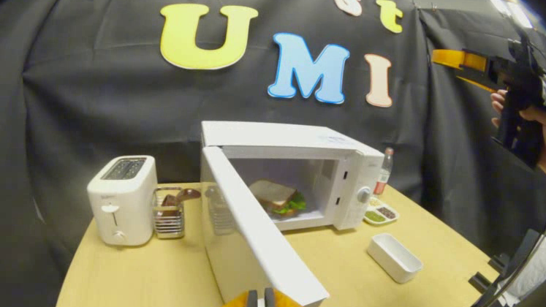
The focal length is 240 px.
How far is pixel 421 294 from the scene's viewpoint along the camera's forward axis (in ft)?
1.276

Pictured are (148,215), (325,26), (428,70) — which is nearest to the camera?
(148,215)

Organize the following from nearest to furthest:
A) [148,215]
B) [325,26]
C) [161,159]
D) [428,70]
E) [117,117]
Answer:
[148,215]
[117,117]
[161,159]
[325,26]
[428,70]

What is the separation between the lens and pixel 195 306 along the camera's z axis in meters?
0.324

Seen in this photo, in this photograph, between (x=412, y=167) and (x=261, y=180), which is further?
(x=412, y=167)

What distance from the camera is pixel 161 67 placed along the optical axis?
26.80 inches

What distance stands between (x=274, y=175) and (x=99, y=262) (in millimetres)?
576

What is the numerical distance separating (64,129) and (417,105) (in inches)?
65.47

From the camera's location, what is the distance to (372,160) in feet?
1.879

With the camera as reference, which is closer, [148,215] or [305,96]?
[148,215]

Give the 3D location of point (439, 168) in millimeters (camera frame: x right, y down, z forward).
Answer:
(943, 51, 1077)

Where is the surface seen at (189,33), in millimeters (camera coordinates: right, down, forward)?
(-276, -492, 688)

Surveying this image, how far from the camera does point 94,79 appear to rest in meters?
0.579

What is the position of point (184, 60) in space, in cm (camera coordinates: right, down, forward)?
(-29.1, -37.5, 70.7)

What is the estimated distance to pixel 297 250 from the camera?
0.539 metres

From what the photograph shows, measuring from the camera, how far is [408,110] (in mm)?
1150

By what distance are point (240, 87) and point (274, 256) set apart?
768mm

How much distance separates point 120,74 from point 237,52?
0.412 m

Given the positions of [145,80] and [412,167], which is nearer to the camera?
[145,80]

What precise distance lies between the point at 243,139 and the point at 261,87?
423mm

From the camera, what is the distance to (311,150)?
53.8cm

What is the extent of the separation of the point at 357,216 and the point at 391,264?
204 millimetres

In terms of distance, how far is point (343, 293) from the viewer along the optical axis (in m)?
0.399
